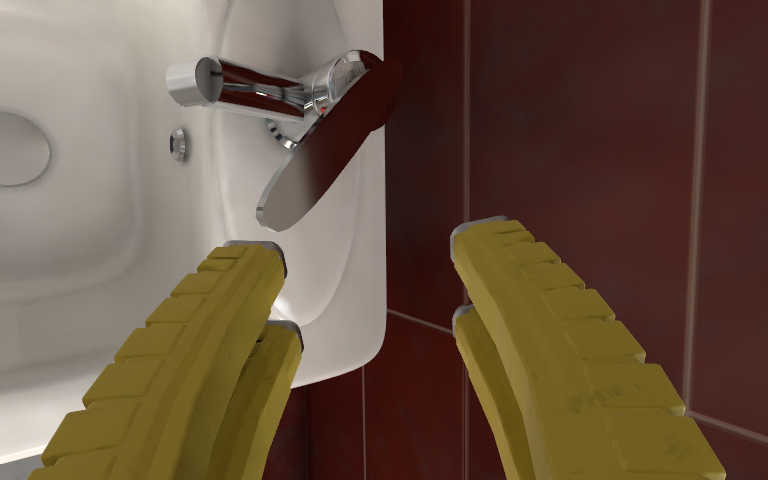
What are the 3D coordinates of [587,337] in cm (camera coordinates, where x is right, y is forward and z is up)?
(3.9, 8.7, -1.8)

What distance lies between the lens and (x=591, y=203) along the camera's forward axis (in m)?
0.341

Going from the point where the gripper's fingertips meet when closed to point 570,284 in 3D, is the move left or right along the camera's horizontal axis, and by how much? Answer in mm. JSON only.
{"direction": "right", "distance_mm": 46}

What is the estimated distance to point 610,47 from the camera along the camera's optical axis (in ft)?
1.056

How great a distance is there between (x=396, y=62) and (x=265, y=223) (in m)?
0.123

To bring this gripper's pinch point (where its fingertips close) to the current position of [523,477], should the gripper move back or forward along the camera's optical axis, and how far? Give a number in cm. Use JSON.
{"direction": "back", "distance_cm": 4.9}

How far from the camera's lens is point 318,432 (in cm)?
77.0

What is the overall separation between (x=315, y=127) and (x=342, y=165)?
2.2 centimetres

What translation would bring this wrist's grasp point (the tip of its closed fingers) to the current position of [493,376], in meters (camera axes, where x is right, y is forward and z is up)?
(0.033, -0.023, -0.018)

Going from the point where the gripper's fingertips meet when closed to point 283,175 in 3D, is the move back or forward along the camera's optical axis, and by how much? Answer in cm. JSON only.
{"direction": "forward", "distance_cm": 6.1}

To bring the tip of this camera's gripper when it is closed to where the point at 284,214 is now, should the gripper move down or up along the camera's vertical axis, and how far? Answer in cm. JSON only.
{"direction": "up", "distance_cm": 3.0}

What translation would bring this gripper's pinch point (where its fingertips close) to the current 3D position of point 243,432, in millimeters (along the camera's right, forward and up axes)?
(-31, -32, -29)

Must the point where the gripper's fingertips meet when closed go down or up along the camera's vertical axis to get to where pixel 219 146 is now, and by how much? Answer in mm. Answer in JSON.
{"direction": "up", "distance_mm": 84}

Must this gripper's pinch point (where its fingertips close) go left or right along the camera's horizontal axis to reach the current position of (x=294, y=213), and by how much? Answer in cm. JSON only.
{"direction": "left", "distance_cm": 3.7}

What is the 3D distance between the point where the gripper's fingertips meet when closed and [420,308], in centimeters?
38.1

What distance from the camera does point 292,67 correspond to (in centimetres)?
34.2

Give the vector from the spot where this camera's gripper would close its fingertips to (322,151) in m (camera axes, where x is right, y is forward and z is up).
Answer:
(-0.026, 0.076, 0.061)

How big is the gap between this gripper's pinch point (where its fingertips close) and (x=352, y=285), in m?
0.247

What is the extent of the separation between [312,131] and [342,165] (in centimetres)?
2.2

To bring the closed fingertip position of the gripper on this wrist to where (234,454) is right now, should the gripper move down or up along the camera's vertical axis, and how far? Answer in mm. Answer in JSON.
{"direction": "down", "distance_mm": 32}
